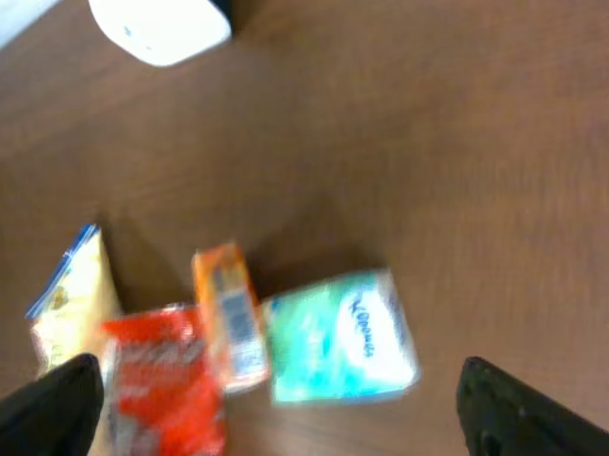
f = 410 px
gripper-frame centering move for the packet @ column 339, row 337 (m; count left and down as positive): -0.029, 0.059
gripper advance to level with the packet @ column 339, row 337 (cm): 8.5
